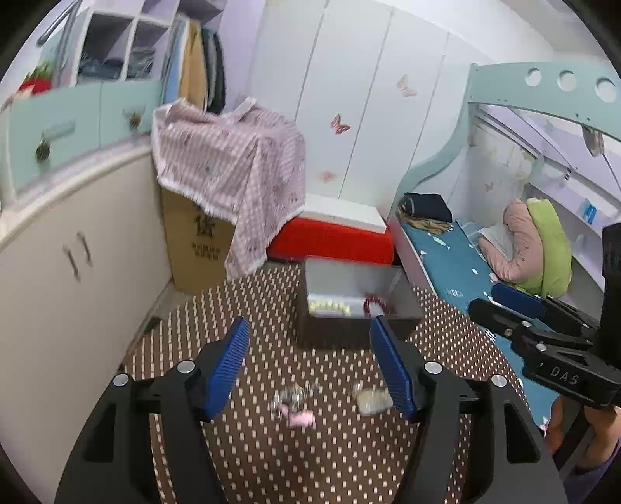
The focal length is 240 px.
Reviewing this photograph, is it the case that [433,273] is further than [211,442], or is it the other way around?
[433,273]

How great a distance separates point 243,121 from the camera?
119.1 cm

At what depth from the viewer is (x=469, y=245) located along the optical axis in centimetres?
138.4

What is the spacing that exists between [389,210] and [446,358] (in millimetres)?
1493

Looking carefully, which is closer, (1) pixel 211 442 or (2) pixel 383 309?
(1) pixel 211 442

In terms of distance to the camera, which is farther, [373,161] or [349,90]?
[373,161]

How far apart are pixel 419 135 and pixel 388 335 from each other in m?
1.64

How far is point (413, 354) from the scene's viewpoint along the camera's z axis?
81mm

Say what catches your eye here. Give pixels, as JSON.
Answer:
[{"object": "bench", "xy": [240, 310]}]

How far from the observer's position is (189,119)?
800mm

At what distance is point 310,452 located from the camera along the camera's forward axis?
175 millimetres

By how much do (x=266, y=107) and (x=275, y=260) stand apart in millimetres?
996

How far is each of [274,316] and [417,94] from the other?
1.59 meters

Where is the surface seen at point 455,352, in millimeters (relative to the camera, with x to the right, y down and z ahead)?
(222, 143, 304)

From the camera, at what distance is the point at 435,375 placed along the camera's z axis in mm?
66

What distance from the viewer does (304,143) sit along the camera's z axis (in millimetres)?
1304

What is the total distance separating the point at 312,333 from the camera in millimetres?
257

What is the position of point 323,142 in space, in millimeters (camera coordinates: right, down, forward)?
(79, -753, 1405)
